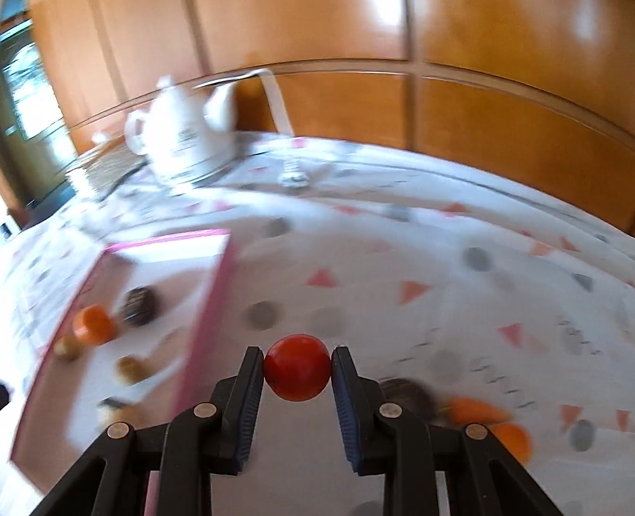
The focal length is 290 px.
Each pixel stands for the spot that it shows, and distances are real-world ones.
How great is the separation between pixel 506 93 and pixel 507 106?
1.8cm

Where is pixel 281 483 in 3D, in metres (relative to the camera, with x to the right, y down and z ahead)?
(-0.020, 0.142, 0.143)

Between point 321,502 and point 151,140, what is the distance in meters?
0.51

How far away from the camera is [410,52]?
0.30 metres

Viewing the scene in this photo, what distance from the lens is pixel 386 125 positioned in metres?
0.38

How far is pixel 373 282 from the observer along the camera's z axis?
26.0 cm

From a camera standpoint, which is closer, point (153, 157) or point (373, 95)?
point (373, 95)

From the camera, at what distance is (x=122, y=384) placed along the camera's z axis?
0.19m

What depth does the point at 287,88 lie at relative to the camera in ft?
1.35

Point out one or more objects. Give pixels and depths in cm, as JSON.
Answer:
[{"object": "red fruit", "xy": [297, 367], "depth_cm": 10.7}, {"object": "pink tray", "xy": [207, 321], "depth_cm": 22.5}]

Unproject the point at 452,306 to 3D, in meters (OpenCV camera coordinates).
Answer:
(0.118, 0.041, 0.233)

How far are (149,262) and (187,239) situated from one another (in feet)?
0.22

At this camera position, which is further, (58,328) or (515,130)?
(515,130)

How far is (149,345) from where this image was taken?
224 mm

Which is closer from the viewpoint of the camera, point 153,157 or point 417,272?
point 417,272

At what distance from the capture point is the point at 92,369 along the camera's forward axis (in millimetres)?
205

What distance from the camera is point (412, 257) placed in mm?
276

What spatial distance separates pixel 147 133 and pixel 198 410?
18.67 inches
